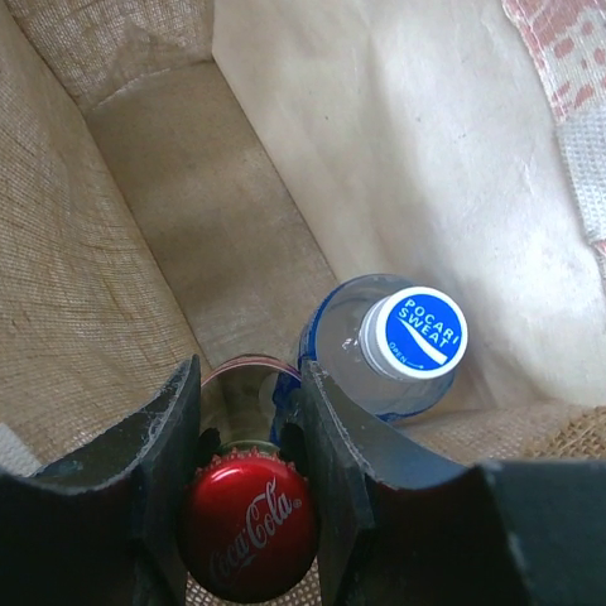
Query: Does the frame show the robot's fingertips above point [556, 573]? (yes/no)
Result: Yes.
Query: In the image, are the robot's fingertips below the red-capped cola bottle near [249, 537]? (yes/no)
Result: No.
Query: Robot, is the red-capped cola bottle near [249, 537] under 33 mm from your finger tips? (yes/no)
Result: No.
